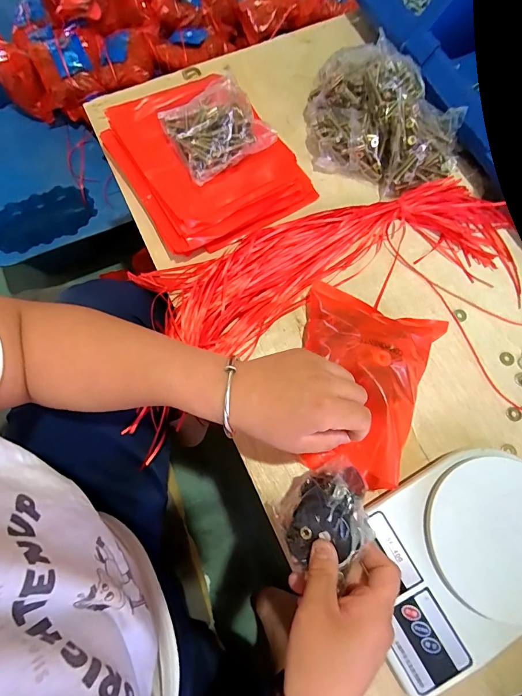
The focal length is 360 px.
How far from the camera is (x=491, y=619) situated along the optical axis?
31.4 cm

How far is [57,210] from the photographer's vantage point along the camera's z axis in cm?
82.1

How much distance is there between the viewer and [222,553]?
715mm

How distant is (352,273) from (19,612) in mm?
420

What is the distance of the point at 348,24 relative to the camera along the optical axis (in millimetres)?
538

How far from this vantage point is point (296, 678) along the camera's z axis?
24.4 cm

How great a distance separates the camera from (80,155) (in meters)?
0.807

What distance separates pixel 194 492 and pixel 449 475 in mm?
530

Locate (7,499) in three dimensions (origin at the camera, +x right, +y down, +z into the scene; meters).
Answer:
(-0.164, 0.098, 0.234)

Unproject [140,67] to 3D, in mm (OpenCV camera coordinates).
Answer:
(-252, -586, 760)

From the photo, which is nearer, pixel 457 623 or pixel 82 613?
pixel 82 613

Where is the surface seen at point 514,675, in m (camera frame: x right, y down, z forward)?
(0.230, 0.298, 0.330)

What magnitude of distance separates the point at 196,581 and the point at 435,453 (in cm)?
41.8

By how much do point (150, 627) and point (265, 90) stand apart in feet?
2.071

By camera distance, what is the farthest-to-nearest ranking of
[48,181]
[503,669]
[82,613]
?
[48,181] → [503,669] → [82,613]

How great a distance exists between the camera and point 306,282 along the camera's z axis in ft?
1.420

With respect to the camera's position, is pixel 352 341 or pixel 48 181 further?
pixel 48 181

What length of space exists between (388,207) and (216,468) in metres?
0.620

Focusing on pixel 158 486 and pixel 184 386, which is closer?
pixel 184 386

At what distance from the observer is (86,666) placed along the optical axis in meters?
0.205

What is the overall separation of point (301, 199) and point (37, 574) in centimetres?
44.3

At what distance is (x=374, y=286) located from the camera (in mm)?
436

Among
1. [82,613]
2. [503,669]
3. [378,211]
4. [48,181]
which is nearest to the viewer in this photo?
[82,613]
